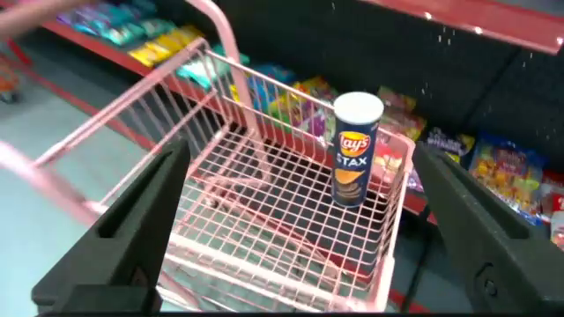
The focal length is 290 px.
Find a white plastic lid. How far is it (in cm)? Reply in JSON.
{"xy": [359, 106], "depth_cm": 40.2}
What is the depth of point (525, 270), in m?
0.068
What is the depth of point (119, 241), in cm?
7.7
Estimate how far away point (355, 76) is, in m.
0.870
